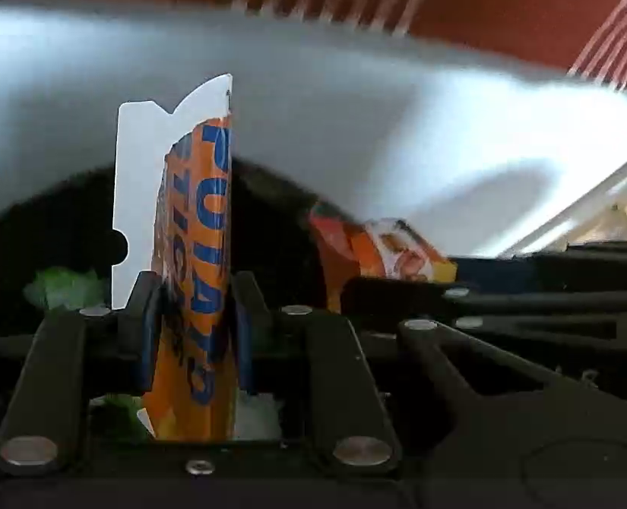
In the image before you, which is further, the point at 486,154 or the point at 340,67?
the point at 486,154

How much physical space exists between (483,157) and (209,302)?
16.30 inches

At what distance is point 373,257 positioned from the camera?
20.6 cm

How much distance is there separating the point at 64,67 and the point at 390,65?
8.08 inches

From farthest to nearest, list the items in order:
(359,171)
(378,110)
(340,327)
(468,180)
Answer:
(468,180)
(359,171)
(378,110)
(340,327)

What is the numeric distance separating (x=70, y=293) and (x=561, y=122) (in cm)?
41.6

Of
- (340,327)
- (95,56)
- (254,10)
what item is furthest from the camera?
(95,56)

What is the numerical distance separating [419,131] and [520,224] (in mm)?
282

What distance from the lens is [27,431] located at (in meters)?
0.061

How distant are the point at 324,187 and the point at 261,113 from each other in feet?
0.388

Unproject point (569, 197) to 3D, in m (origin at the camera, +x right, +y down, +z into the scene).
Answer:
(0.302, -0.053, 0.614)

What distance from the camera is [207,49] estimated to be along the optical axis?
308mm

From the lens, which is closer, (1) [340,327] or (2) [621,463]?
(2) [621,463]

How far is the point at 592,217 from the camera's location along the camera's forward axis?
636mm

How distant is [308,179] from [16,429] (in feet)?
1.330

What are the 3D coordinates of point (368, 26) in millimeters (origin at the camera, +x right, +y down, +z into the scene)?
(27, -102, 243)

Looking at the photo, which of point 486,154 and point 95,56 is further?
point 486,154

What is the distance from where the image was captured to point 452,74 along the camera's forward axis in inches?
14.69

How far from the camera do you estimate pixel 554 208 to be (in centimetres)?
62.7

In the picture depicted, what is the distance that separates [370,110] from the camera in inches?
15.40

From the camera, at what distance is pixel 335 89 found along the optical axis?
0.363 metres

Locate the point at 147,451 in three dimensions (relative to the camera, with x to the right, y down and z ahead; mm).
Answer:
(-19, 25, 64)

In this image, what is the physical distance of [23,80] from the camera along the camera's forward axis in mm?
295
